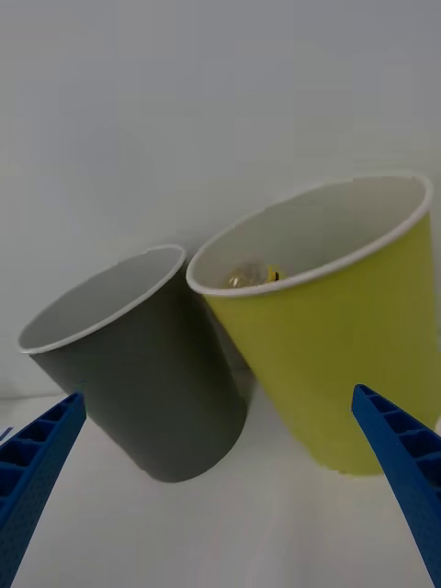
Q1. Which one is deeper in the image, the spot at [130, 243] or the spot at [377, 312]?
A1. The spot at [130, 243]

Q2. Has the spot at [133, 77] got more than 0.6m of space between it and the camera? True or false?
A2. False

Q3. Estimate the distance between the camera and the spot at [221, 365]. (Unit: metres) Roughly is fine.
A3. Roughly 0.43m

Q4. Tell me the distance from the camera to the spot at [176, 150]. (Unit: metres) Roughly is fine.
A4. Roughly 0.39m

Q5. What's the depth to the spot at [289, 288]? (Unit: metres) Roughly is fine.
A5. Roughly 0.22m

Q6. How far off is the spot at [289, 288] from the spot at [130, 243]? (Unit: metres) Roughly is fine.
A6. Roughly 0.31m

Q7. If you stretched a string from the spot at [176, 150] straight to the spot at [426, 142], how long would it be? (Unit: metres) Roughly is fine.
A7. Roughly 0.25m

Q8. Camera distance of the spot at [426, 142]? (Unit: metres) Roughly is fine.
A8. Roughly 0.32m

